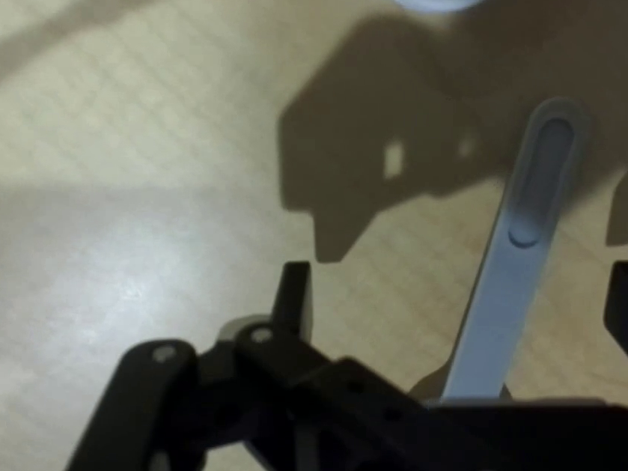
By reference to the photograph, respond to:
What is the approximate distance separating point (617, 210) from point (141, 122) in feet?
0.492

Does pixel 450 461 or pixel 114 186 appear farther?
pixel 114 186

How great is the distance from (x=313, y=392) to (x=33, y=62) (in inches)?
4.91

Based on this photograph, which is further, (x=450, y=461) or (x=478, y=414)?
(x=478, y=414)

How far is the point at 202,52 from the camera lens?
0.510 ft

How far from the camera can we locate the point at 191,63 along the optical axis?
15.6 cm

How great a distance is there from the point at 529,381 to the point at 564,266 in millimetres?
46

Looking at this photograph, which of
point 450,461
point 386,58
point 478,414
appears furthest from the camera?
point 386,58

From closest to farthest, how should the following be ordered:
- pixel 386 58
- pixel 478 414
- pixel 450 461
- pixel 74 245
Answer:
pixel 450 461, pixel 478 414, pixel 386 58, pixel 74 245

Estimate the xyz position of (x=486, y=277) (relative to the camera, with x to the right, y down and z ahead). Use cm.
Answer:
(5.4, 1.3, 16.8)

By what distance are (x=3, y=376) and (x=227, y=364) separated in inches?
4.62

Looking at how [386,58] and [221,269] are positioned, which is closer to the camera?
[386,58]

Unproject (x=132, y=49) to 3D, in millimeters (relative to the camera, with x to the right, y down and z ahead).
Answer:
(-49, -51, 155)

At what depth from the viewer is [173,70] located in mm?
157

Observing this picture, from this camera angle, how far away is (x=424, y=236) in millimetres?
174

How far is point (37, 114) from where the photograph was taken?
0.162 metres

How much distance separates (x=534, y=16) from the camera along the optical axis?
151mm

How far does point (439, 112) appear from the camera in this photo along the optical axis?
161 millimetres

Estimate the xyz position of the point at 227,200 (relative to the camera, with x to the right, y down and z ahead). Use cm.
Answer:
(-2.6, -1.1, 17.1)

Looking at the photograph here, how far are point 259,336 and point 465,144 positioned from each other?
0.090 m

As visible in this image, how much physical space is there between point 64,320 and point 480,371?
0.136 metres

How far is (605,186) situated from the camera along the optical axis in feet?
0.553

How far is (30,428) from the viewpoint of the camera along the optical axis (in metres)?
0.200
